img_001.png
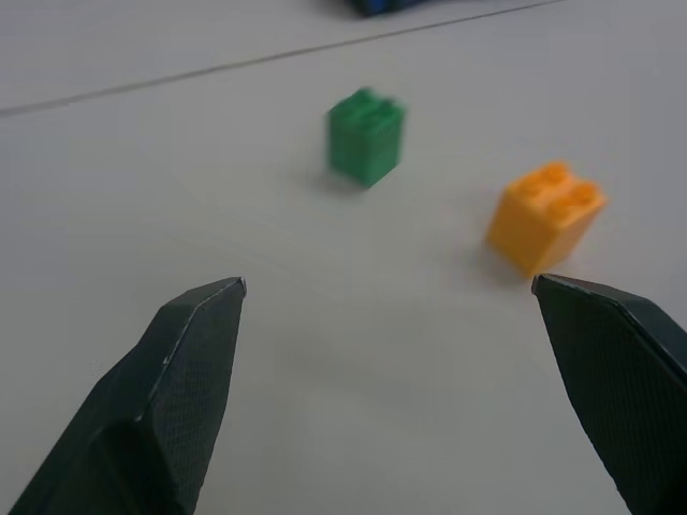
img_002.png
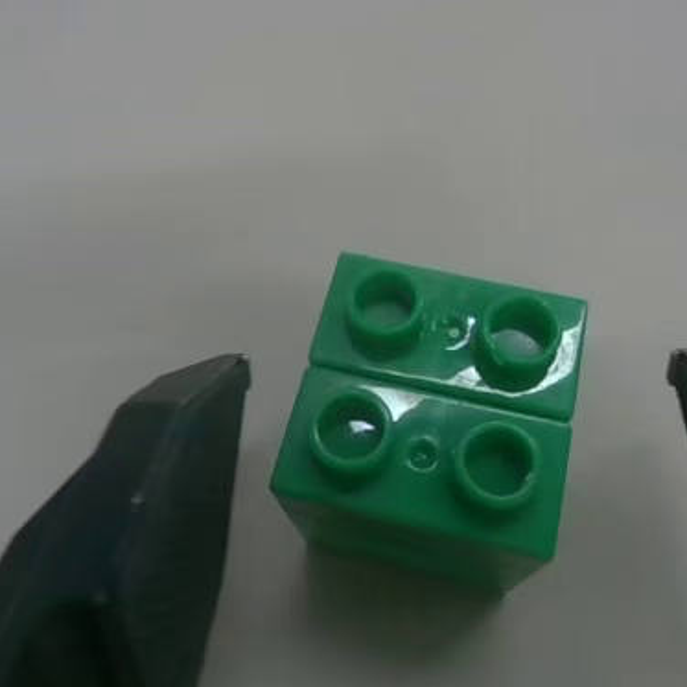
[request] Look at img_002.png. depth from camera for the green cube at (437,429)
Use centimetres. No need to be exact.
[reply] 9 cm
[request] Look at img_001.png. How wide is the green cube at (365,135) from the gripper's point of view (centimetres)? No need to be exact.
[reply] 4 cm
